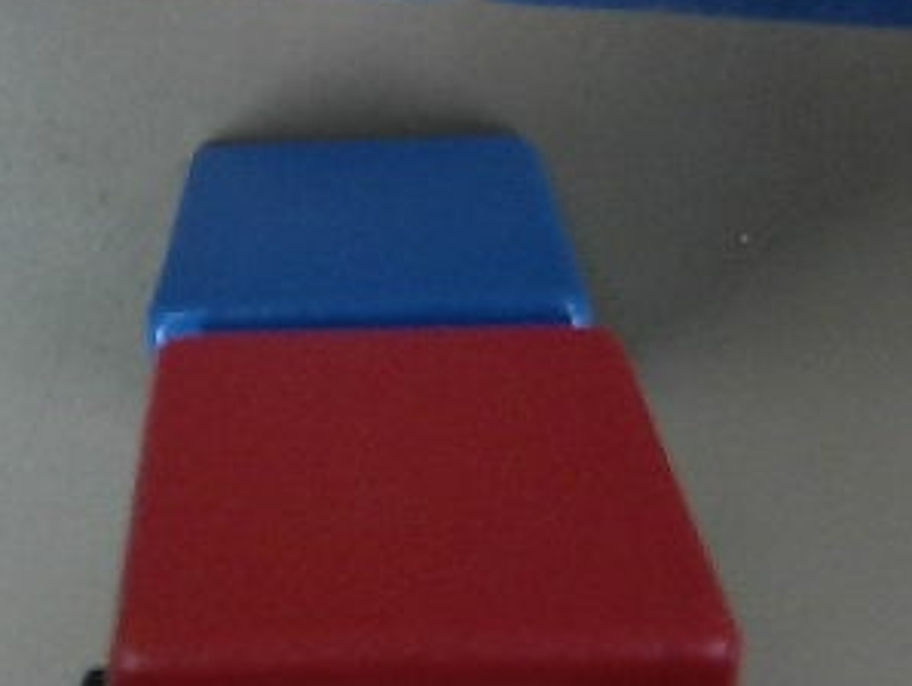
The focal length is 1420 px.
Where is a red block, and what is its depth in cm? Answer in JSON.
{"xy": [426, 647], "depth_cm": 11.0}
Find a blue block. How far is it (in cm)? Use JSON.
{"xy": [298, 234], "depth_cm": 17.4}
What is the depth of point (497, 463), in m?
0.129
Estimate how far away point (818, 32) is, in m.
0.193
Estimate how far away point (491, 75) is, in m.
0.198
